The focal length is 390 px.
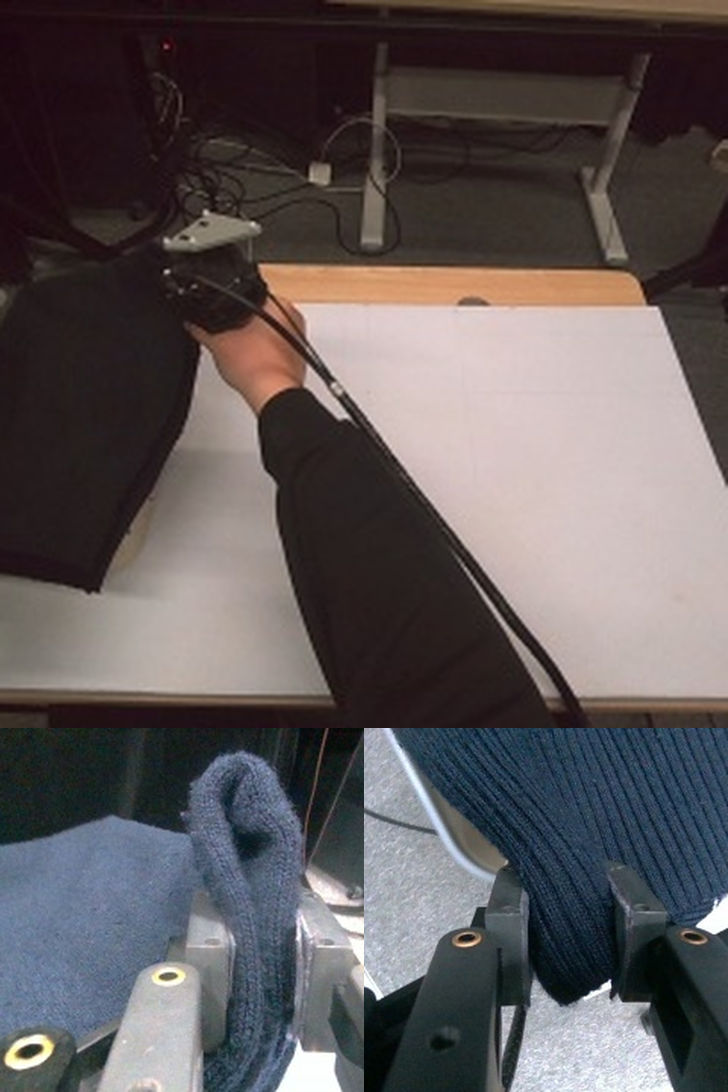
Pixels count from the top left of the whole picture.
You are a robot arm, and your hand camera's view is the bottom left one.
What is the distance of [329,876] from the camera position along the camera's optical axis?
1588 millimetres

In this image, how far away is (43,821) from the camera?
865mm

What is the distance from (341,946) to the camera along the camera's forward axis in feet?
0.25

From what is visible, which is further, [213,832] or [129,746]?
[129,746]

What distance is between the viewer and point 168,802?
1.07 m

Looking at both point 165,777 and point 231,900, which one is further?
point 165,777

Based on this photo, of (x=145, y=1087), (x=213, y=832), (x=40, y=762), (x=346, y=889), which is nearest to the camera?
(x=145, y=1087)

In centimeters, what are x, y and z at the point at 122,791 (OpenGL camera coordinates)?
(-14.3, 29.0, -96.1)

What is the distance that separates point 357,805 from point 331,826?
0.14 metres

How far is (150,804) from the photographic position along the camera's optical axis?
3.404 feet

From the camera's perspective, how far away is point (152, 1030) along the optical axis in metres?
0.06

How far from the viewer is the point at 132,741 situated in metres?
0.91

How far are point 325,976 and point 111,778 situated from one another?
36.42 inches

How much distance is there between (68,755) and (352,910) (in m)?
1.14

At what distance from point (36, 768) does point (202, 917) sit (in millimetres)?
818

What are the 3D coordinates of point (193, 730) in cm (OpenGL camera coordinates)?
(3.2, 46.6, -100.1)

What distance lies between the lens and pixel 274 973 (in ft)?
0.29

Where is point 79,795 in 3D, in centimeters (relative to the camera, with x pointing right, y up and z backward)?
(-22.6, 25.8, -89.0)

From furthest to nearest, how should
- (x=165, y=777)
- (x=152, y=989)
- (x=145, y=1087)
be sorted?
(x=165, y=777) > (x=152, y=989) > (x=145, y=1087)

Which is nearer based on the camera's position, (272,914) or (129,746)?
(272,914)

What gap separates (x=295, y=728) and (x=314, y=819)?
0.30 metres

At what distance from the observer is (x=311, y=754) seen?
3.817 ft

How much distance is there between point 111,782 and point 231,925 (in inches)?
35.81
